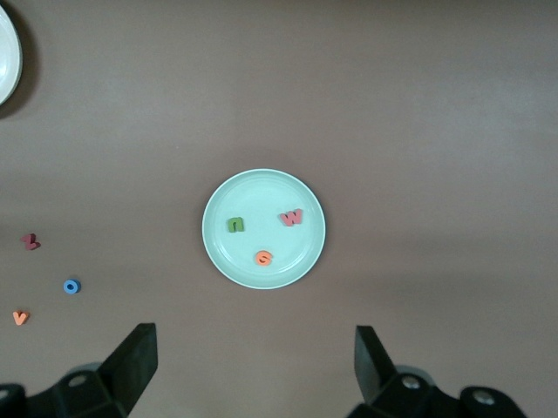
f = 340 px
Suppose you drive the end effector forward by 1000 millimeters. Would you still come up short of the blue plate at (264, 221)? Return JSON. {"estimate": false}
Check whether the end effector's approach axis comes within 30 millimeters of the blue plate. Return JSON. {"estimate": true}
